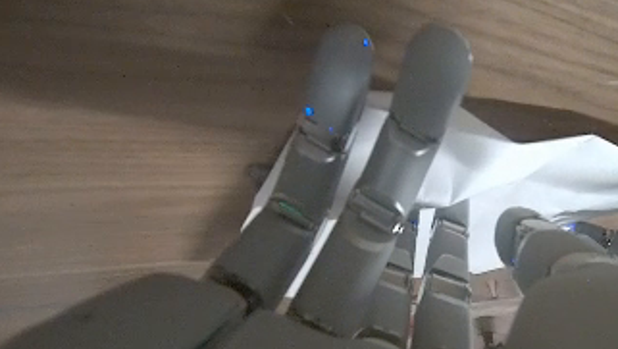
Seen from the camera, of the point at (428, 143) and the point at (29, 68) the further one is the point at (29, 68).
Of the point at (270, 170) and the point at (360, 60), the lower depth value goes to the point at (360, 60).
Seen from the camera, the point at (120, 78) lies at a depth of 13.8cm.
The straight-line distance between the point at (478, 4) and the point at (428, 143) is 4.5cm.
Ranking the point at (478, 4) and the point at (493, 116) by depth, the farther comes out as the point at (493, 116).
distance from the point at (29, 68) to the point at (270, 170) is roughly 8.4cm
